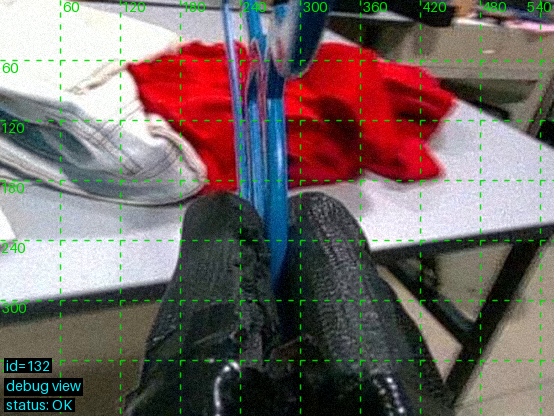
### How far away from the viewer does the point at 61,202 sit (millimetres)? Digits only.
340

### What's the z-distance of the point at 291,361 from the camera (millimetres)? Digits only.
63

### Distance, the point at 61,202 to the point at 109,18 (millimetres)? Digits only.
295

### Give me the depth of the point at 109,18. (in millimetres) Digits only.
553

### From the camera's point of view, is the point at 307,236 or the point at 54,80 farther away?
point at 54,80

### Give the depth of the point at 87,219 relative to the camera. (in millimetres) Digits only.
331

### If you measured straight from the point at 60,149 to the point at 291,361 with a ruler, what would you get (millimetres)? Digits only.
329

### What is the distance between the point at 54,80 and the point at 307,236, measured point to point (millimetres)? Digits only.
340

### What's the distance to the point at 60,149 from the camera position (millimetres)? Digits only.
352

